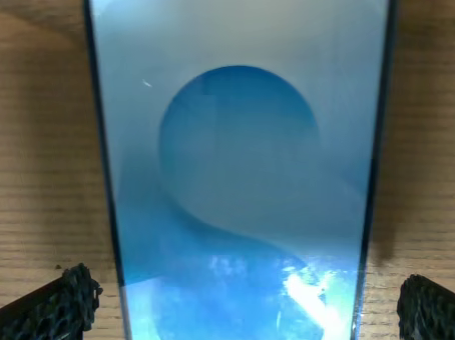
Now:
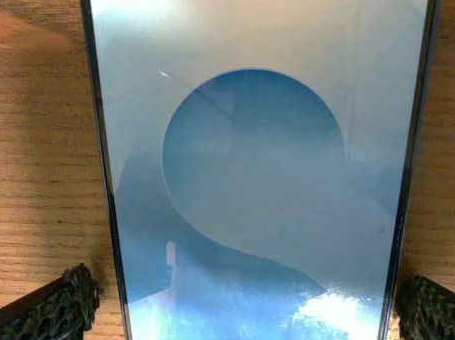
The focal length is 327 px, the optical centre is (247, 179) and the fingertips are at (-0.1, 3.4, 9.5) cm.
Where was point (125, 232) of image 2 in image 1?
[125, 216]
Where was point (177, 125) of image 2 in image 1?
[169, 121]
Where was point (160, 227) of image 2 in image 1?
[158, 216]
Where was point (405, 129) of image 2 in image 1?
[372, 116]
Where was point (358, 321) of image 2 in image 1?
[336, 293]
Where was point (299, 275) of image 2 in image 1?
[283, 253]
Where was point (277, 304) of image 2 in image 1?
[264, 280]
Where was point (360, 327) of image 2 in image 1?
[338, 299]
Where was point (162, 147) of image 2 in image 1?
[156, 142]
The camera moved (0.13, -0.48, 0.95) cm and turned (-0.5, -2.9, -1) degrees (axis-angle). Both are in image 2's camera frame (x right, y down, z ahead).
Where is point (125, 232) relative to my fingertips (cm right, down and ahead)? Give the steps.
Same point in image 1: (125, 216)
Lens distortion: small
With the camera's turn undone = (125, 216) rotated by (0.5, 2.9, 1) degrees = (143, 211)
Parallax in y = 211 - 232 = -21 px
Pixels from centre = 211 - 179 = 32 px
Depth = (focal length * move down - pixels from centre * move ahead) / parallax = (327 * (-0.48) - 32 * 0.95) / (-21) = (-156.96 - 30.4) / (-21) = -187.36 / (-21) = 8.9 cm
Right of the camera = (x - centre x) * depth / focal length = (125 - 247) * 8.9 / 327 = -3.3 cm
Down from the camera = (y - centre y) * depth / focal length = (232 - 179) * 8.9 / 327 = 1.4 cm
From the fingertips = (right, down, depth) - fingertips = (-3.3, 1.4, 8.9) - (-0.1, 3.4, 9.5) = (-3.2, -2.0, -0.6) cm
Between the fingers? no
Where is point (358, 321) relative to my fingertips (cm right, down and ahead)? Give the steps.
Same point in image 1: (336, 293)
Lens distortion: small
With the camera's turn undone = (336, 293) rotated by (0.5, 2.9, 1) degrees = (352, 293)
Parallax in y = 293 - 321 = -28 px
Pixels from centre = 293 - 179 = 114 px
Depth = (focal length * move down - pixels from centre * move ahead) / parallax = (327 * (-0.48) - 114 * 0.95) / (-28) = (-156.96 - 108.3) / (-28) = -265.26 / (-28) = 9.5 cm
Right of the camera = (x - centre x) * depth / focal length = (358 - 247) * 9.5 / 327 = 3.2 cm
Down from the camera = (y - centre y) * depth / focal length = (321 - 179) * 9.5 / 327 = 4.1 cm
From the fingertips = (right, down, depth) - fingertips = (3.2, 4.1, 9.5) - (-0.1, 3.4, 9.5) = (3.3, 0.7, 0.0) cm
Between the fingers? maybe
